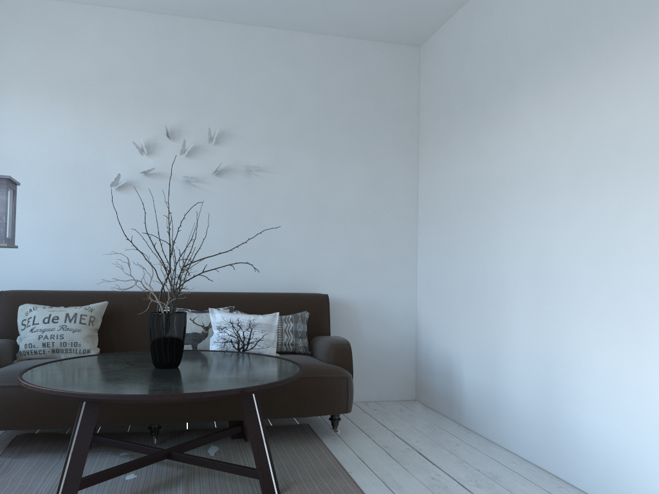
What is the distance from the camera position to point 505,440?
10.6ft

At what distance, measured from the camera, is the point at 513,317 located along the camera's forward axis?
10.5ft

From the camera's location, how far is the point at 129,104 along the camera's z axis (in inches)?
158

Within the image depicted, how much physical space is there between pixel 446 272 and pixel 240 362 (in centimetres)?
170

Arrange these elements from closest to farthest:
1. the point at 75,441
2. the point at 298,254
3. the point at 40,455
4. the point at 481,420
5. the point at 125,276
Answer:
the point at 75,441 → the point at 40,455 → the point at 481,420 → the point at 125,276 → the point at 298,254

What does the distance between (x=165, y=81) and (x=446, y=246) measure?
2318 mm

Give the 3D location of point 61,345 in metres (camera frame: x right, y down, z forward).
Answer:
(-1.59, 0.52, 3.38)

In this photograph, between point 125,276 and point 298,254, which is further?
point 298,254

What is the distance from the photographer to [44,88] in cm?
387

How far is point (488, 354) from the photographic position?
3438 mm

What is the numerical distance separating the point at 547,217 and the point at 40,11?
3539mm

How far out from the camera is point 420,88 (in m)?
4.54

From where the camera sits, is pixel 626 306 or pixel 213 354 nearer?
pixel 626 306

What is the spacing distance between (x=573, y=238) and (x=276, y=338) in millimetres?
1887

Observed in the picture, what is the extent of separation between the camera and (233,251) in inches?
164

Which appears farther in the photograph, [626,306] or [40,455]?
[40,455]

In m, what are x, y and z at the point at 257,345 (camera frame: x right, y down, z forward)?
(-0.45, 0.55, 3.58)

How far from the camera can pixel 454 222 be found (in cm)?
391

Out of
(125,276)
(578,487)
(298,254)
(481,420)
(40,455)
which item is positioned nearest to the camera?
(578,487)

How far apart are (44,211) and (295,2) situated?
2210mm

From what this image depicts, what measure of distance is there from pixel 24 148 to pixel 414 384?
129 inches

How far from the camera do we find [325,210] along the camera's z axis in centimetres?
434

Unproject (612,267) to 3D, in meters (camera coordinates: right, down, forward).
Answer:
(1.22, 0.04, 2.47)
